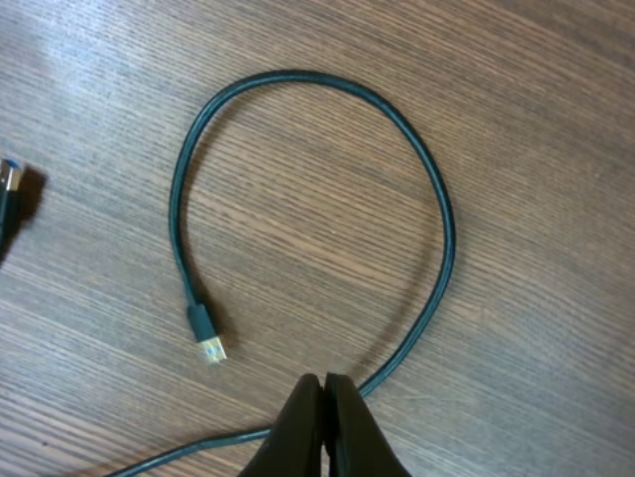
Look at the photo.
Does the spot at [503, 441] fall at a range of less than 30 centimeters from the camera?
yep
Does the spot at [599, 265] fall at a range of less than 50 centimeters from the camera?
yep
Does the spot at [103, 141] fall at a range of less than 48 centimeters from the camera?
yep
